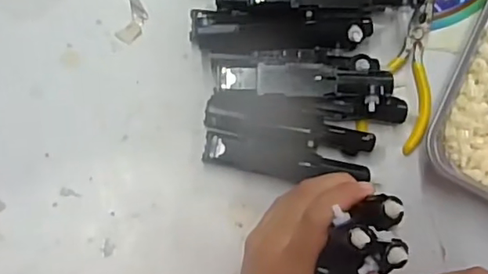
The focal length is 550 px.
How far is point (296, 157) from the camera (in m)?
0.384
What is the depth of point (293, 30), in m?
0.368
